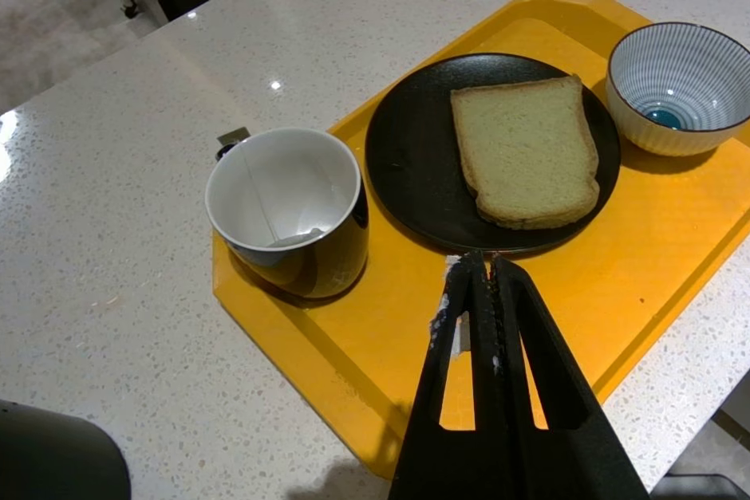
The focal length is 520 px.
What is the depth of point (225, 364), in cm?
35.6
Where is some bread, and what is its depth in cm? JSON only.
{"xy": [525, 152], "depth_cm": 40.4}
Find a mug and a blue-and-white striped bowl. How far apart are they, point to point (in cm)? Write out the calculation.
Mug: at (286, 208), depth: about 36.2 cm
Blue-and-white striped bowl: at (684, 84), depth: about 43.0 cm
Difference across the image: about 33.4 cm
Depth difference = 43.0 - 36.2 = 6.8 cm
Total distance = sqrt(difference across the image^2 + depth difference^2) = sqrt(33.4^2 + 6.8^2) = 34.1 cm
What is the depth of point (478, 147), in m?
0.406
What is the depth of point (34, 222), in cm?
41.4
